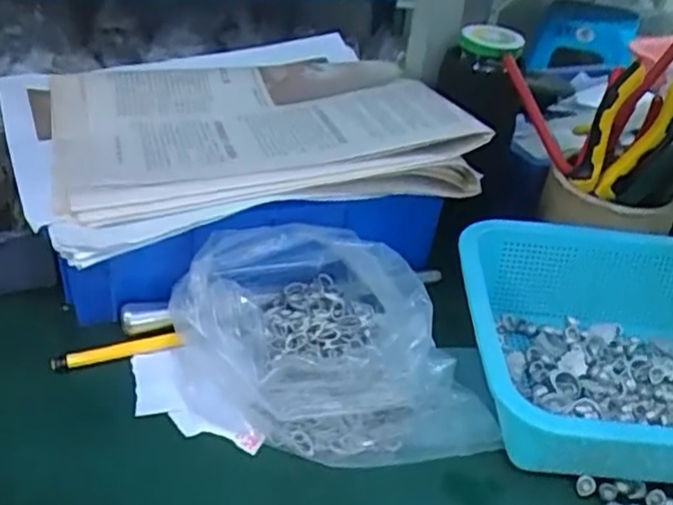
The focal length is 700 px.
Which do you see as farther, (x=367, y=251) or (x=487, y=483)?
(x=367, y=251)

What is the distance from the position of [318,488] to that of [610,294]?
261mm

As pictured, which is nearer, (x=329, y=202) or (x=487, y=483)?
(x=487, y=483)

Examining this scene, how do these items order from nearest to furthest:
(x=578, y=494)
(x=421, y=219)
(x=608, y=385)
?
1. (x=578, y=494)
2. (x=608, y=385)
3. (x=421, y=219)

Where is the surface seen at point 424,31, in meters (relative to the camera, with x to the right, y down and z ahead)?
(0.063, -0.160, 0.505)

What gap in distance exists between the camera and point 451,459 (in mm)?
411

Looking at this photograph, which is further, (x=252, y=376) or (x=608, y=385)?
(x=608, y=385)

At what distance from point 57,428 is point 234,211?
0.556ft

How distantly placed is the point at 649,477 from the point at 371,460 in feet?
0.547

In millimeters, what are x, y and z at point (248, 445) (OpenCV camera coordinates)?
(-51, 113, 408)

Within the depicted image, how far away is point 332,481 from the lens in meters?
0.396

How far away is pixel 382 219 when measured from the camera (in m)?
0.492

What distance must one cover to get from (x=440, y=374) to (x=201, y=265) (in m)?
0.161

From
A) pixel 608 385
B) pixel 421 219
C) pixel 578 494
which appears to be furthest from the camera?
pixel 421 219

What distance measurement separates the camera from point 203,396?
418 mm

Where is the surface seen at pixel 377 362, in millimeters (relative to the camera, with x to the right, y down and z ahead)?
(24, 64, 407)

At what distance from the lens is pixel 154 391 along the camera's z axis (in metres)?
0.427

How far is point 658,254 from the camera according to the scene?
505 millimetres

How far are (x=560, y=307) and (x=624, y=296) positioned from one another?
0.159 feet

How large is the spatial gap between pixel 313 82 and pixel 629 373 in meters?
0.317

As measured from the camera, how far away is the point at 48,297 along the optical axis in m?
0.496

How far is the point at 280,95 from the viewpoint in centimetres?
55.0

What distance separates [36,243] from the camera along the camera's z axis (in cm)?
46.2
